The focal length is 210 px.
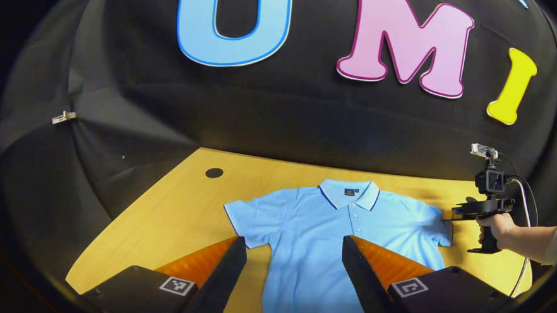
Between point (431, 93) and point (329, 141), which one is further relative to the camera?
point (329, 141)

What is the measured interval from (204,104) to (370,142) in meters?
0.482

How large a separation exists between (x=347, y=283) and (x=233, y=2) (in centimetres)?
68.7

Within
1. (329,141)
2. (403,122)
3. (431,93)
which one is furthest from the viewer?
(329,141)

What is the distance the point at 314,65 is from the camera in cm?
40.3

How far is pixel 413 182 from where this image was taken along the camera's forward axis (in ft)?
1.757

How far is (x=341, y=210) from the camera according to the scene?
441 mm

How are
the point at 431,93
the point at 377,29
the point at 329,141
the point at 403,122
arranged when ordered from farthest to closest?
1. the point at 329,141
2. the point at 403,122
3. the point at 431,93
4. the point at 377,29

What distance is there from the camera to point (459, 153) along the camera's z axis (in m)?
0.449

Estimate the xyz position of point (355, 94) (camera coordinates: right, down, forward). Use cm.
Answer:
(17.9, -16.6, 42.7)

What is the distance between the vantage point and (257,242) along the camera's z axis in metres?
0.359

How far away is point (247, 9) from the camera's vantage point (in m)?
0.336

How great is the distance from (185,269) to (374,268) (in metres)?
0.113

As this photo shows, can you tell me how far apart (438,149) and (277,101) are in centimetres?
50.0

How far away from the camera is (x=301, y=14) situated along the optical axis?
1.081ft

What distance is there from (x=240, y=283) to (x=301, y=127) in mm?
437

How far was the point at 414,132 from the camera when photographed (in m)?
0.454

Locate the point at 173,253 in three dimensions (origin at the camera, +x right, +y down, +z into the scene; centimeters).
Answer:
(-20.4, 21.1, 30.8)

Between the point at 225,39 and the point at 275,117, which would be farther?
the point at 275,117

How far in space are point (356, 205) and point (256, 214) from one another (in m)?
0.239

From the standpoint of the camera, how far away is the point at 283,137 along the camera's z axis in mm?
572

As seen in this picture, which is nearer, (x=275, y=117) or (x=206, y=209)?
(x=206, y=209)

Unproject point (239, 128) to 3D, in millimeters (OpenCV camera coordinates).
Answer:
(-115, -92, 578)
